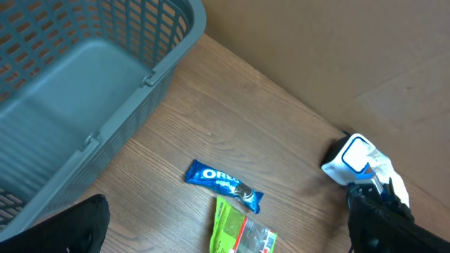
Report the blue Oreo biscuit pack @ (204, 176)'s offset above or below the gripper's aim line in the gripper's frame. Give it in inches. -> 9.9 inches down
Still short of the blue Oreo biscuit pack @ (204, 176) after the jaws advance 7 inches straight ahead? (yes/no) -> Yes
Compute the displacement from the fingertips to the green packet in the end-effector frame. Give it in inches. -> 1.3 inches right; 14.1 inches down; 10.6 inches forward
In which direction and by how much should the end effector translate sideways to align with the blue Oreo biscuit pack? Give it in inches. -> 2.0 inches left
